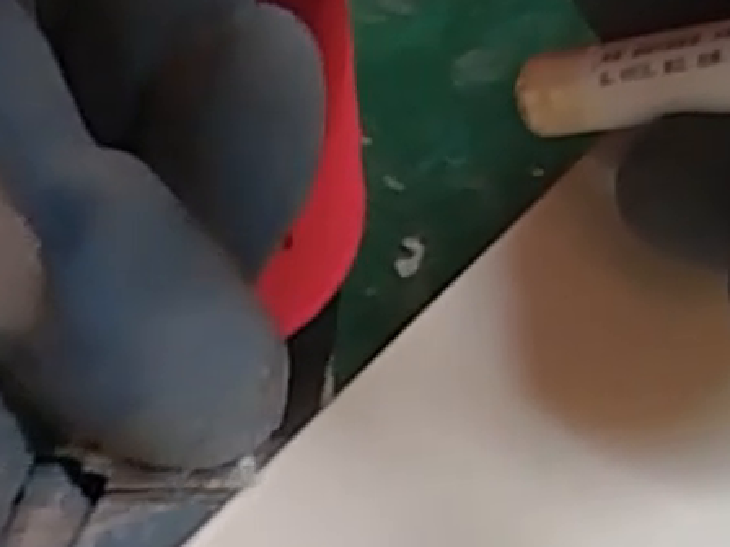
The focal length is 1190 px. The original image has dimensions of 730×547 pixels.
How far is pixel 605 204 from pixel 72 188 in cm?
7.4

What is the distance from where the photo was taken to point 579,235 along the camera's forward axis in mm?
173

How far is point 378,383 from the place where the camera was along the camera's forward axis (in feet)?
0.535

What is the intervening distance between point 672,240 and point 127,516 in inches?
2.95

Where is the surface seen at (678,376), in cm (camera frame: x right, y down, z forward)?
(4.3, 1.4, 15.7)

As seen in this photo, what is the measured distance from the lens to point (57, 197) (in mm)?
146

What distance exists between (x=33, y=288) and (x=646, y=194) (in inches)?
2.95

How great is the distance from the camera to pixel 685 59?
148 mm

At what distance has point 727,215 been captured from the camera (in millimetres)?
140

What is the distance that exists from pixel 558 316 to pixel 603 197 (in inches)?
0.86

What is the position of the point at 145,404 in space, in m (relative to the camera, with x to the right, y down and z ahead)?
(-0.024, 0.015, 0.149)

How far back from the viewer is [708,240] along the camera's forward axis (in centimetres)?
14.1

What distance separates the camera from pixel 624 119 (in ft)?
0.537

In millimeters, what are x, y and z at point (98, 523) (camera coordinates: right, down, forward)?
(-31, 30, 156)

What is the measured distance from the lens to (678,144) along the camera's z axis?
0.154m

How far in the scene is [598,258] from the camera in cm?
17.0

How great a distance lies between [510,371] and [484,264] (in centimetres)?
1.8

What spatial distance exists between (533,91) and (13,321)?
75mm
